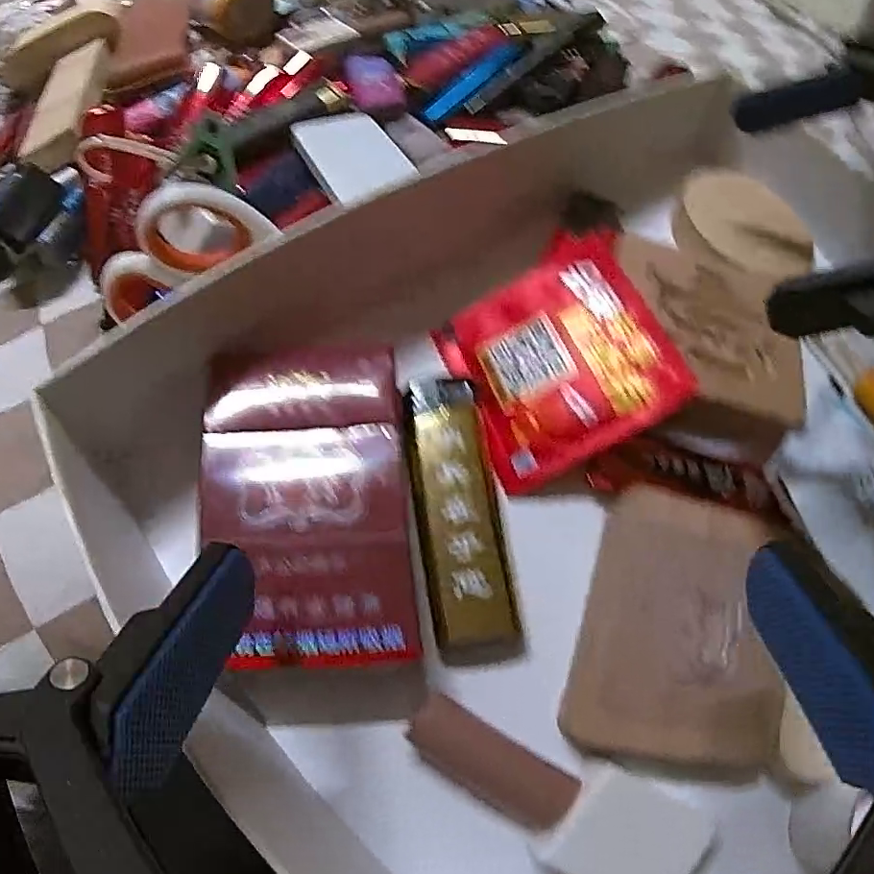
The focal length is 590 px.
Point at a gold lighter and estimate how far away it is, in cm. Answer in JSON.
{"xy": [463, 528], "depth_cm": 15.7}
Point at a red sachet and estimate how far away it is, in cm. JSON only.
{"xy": [568, 355], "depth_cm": 18.0}
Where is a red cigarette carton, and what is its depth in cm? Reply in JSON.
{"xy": [309, 489], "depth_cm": 14.4}
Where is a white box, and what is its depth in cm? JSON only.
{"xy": [348, 230], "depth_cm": 16.9}
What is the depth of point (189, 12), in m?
0.28
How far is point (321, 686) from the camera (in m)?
0.14
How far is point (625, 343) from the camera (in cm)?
17.7
